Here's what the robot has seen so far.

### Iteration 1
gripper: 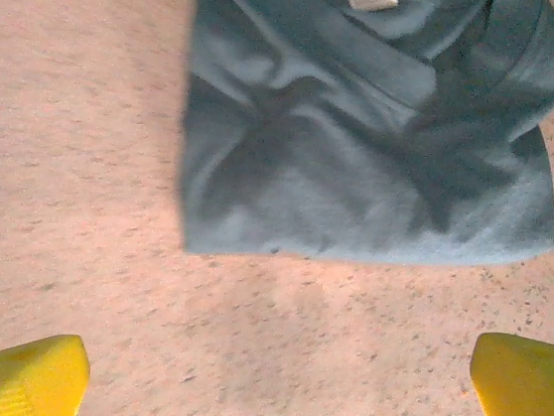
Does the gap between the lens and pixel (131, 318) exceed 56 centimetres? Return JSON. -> {"value": false}

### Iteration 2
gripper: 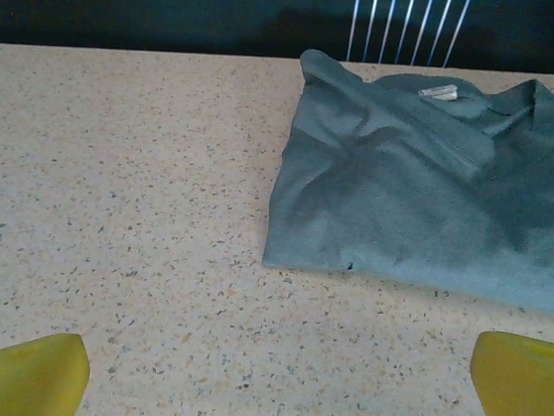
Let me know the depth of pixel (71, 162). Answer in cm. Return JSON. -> {"value_cm": 31.6}
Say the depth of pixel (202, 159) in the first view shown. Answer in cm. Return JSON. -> {"value_cm": 21.9}
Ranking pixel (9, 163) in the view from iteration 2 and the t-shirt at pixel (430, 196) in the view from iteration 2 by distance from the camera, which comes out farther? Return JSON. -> {"value": "pixel (9, 163) in the view from iteration 2"}
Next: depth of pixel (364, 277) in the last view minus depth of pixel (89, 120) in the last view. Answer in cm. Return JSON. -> {"value_cm": -9.9}
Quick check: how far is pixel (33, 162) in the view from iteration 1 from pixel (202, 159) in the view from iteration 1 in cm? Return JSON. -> {"value_cm": 11.8}
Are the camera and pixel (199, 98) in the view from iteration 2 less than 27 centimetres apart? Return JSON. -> {"value": false}
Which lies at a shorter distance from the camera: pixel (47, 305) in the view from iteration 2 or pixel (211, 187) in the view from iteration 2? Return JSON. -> {"value": "pixel (47, 305) in the view from iteration 2"}
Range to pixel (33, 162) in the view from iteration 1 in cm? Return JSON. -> {"value_cm": 24.7}
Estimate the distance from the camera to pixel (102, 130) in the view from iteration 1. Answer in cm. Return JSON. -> {"value_cm": 25.3}
